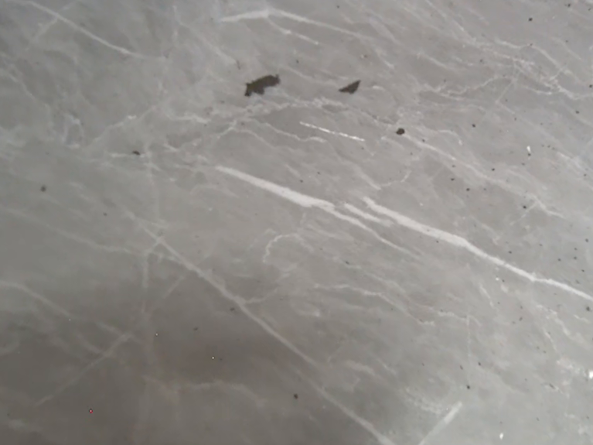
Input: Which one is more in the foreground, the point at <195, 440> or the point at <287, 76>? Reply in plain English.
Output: The closer one is the point at <195, 440>.
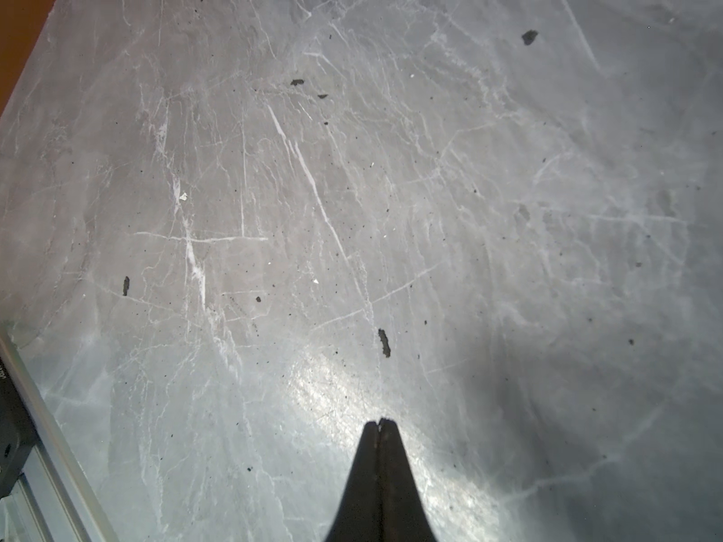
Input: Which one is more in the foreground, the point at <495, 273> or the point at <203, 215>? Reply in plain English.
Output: The closer one is the point at <495, 273>.
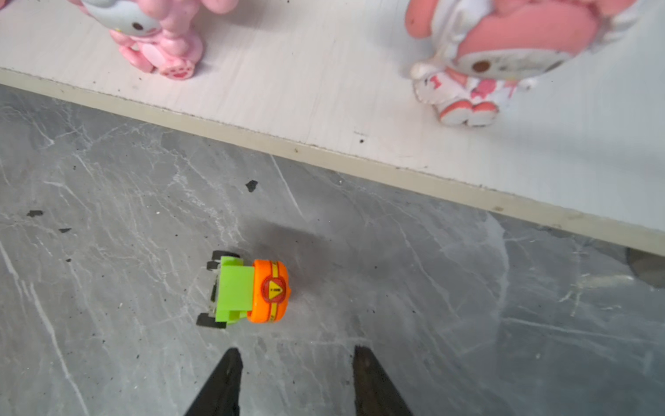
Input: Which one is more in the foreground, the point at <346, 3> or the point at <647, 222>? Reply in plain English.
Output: The closer one is the point at <647, 222>.
